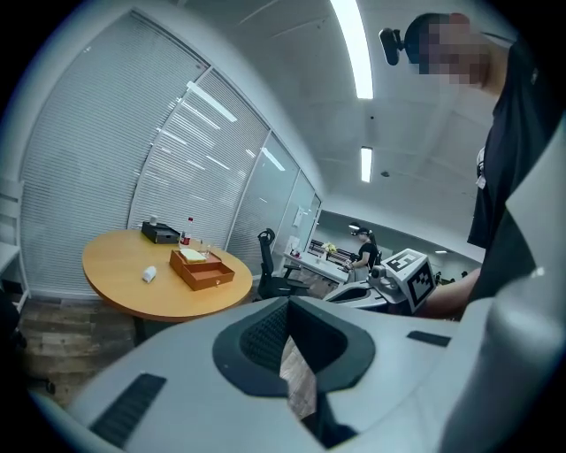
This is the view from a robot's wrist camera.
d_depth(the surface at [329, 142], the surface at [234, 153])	4.2 ft
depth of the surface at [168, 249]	2.3 ft
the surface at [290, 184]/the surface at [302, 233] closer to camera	the surface at [290, 184]
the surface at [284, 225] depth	8.8 ft
